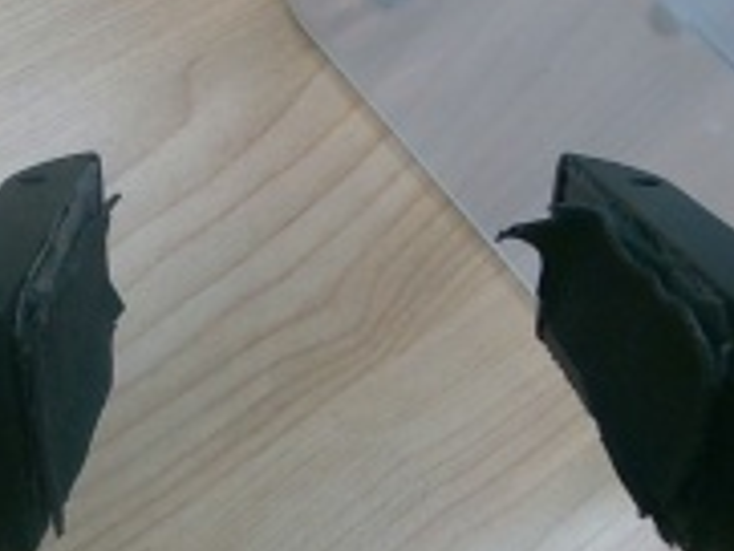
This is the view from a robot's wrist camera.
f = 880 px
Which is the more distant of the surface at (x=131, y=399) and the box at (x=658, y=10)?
the surface at (x=131, y=399)
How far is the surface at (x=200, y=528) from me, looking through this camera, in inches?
6.9 inches
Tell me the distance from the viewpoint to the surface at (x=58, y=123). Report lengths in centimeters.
19.5 centimeters
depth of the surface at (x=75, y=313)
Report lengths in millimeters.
88 millimeters
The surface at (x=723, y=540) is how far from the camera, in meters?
0.088 meters
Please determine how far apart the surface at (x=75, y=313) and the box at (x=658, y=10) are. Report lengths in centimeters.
9.6 centimeters
